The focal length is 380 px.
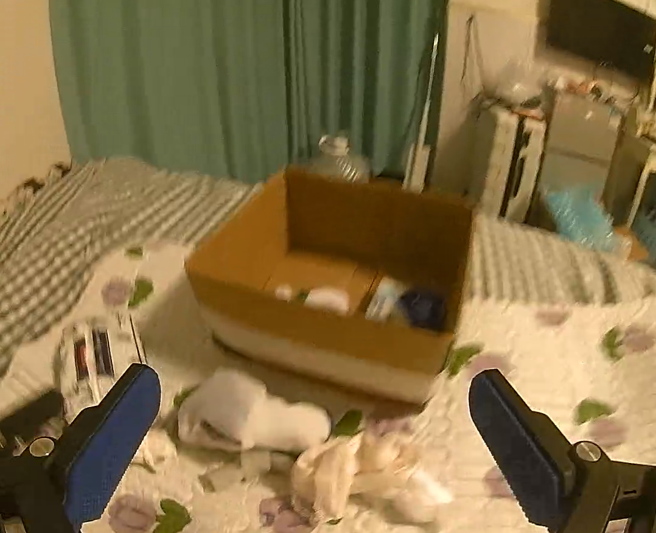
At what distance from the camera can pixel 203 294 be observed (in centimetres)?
29.2

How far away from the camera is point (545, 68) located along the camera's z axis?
156.9 cm

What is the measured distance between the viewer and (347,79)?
6.534 ft

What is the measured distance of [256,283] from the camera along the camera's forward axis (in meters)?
0.411

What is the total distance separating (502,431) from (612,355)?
359 millimetres

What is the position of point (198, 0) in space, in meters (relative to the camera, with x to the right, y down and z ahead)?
(-0.475, -0.990, 1.081)

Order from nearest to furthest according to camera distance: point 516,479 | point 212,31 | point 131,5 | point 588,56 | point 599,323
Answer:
point 516,479 < point 599,323 < point 131,5 < point 212,31 < point 588,56

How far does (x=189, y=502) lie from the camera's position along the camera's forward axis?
23.7 cm

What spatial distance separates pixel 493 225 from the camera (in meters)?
0.511

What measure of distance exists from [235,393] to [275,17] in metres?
2.045

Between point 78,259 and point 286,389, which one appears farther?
point 78,259

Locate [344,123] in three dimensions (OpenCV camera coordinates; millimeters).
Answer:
(105, -858, 2151)

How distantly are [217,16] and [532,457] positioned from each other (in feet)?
5.398

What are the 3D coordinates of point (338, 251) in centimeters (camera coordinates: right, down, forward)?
(1.3, -1.8, 45.5)

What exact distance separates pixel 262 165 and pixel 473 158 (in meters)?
1.148

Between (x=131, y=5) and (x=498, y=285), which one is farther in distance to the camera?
(x=131, y=5)

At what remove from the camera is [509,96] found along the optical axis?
1.490m

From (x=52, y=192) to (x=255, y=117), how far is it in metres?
1.314

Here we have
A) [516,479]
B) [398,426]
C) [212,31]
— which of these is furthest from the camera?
[212,31]

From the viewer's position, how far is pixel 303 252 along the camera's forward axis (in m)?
0.468

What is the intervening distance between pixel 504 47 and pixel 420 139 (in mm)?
729

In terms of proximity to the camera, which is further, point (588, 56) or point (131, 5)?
point (588, 56)

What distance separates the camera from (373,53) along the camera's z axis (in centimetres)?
186.7
